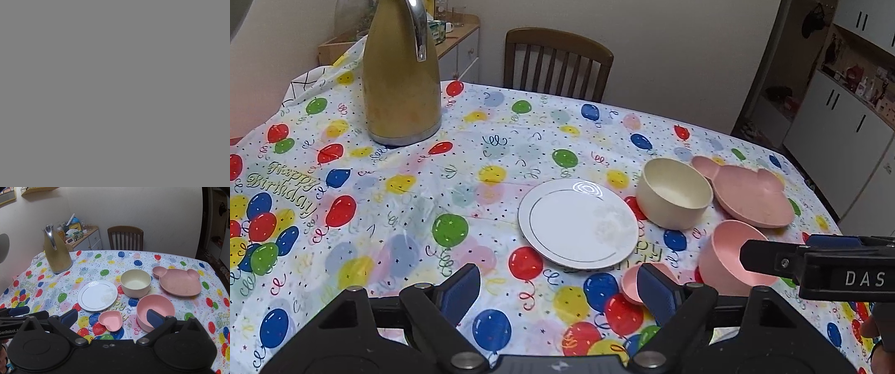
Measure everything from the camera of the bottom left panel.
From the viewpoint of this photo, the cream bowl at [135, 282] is 43.4 cm away.
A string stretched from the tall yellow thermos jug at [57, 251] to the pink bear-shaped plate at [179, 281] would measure 61.0 cm.
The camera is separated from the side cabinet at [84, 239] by 94.7 cm.
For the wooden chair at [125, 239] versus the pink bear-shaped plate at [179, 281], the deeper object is the wooden chair.
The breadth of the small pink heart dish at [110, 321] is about 7.1 cm.
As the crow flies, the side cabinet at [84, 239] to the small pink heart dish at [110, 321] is 87.7 cm.
